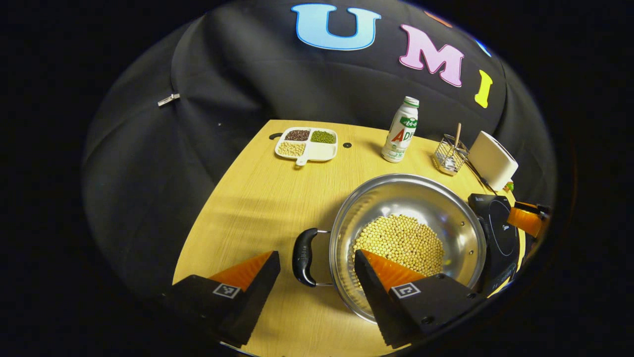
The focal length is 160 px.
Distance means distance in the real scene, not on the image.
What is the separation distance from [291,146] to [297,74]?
0.341m

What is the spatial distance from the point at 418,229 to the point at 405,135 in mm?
251

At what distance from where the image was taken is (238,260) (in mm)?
204

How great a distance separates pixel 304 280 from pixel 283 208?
6.62 inches

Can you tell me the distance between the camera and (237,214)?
0.266m

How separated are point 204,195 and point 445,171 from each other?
0.957m

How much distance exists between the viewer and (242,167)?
36.0 cm

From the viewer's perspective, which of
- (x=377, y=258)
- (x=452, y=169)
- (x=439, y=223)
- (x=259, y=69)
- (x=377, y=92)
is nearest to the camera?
(x=377, y=258)

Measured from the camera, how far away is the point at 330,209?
288 mm

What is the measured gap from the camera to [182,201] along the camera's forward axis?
509 millimetres

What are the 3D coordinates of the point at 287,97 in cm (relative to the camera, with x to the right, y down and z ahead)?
(-11.0, -37.0, 52.2)

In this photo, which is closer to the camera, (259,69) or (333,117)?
(259,69)

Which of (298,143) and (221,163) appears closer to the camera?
(298,143)

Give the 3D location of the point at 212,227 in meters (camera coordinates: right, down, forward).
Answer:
(-0.193, 0.095, 0.238)

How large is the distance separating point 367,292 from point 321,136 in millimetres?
437

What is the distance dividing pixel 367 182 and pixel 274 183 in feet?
0.634

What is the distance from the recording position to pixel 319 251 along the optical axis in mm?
226

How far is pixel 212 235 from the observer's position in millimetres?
227

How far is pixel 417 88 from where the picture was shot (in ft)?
1.500

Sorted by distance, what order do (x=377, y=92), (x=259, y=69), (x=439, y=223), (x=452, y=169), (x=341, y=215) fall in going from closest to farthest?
1. (x=341, y=215)
2. (x=439, y=223)
3. (x=452, y=169)
4. (x=259, y=69)
5. (x=377, y=92)

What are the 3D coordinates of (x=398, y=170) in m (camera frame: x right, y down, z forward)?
(0.218, -0.035, 0.379)

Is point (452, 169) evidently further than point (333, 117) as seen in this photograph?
No

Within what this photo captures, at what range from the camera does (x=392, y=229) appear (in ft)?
0.841
